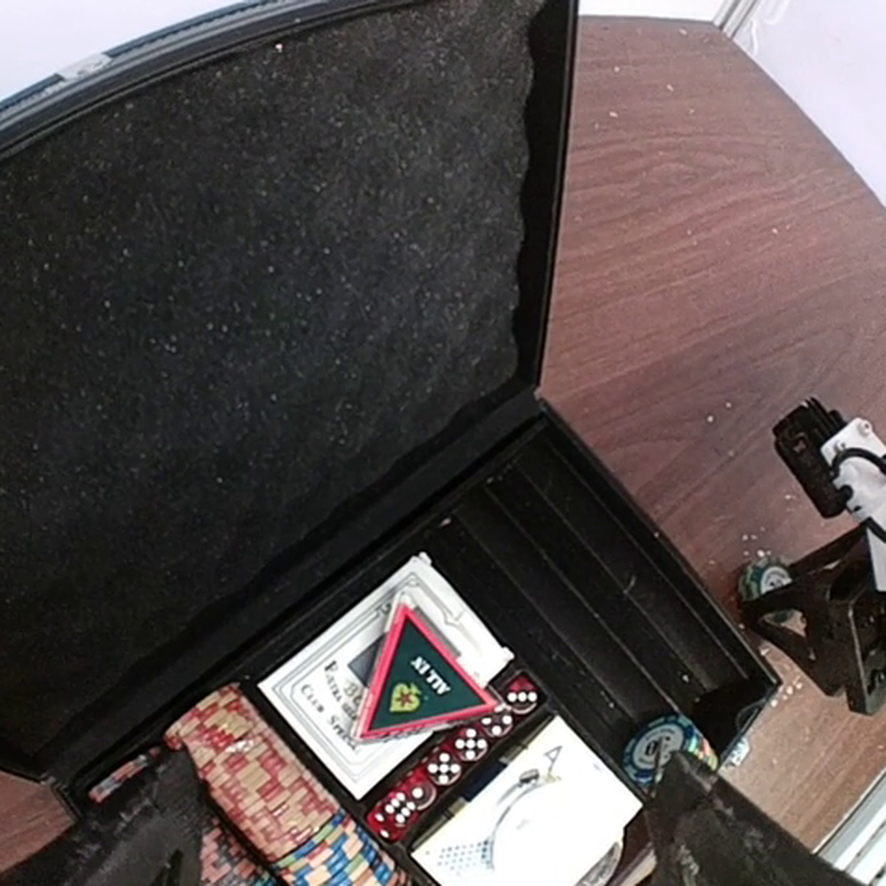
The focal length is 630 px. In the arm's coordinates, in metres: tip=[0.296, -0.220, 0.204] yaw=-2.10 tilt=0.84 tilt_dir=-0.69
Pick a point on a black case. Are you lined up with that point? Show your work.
Black case: pixel (174, 349)
Spot straight below the gripper: (353, 744)
Offset right in the image ≈ -0.064 m
Offset up in the image ≈ 0.103 m
Image right, in the arm's axes = (cos(yaw), sin(yaw)) = (cos(-2.10), sin(-2.10)) = (-0.505, -0.863)
Image up, in the arm's axes = (-sin(yaw), cos(yaw)) = (0.863, -0.505)
Move = offset right × image right + offset up × image up = -0.064 × (-0.505, -0.863) + 0.103 × (0.863, -0.505) = (0.121, 0.003) m
Target = tip + move = (0.296, -0.220) + (0.121, 0.003) = (0.417, -0.217) m
Length of the move = √(0.121² + 0.003²) = 0.121 m
Lined up (within 0.02 m)? 0.121 ≥ 0.02, so no
